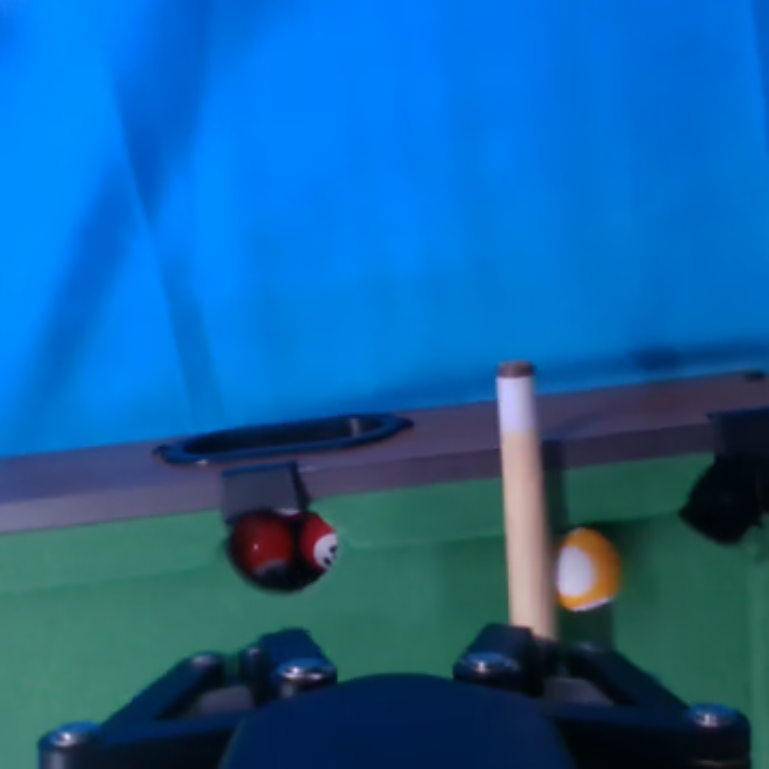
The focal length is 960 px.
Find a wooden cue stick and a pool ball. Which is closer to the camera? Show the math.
Wooden cue stick: at (518, 402), depth ≈ 26.8 cm
Pool ball: at (588, 556), depth ≈ 29.7 cm
Depths: 26.8 < 29.7
Answer: wooden cue stick
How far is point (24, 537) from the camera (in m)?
0.296
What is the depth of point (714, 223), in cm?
35.2
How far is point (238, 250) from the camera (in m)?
0.352
